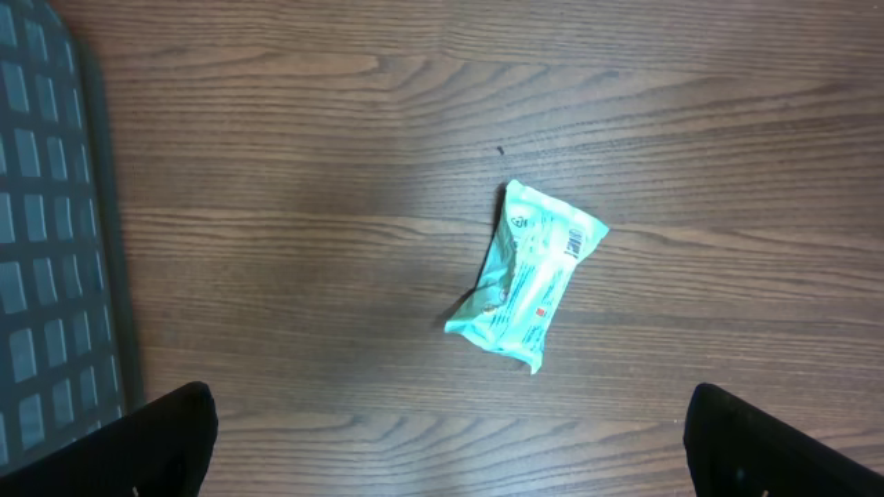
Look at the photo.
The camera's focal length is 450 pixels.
Input: Say whether the barcode at (575, 235) is left of the gripper. Answer yes or no.
Output: No
Input: Report the distance the barcode at (575, 235) lies ahead of the fingertips along the gripper's heading. Roughly is fine.
Output: 23 centimeters
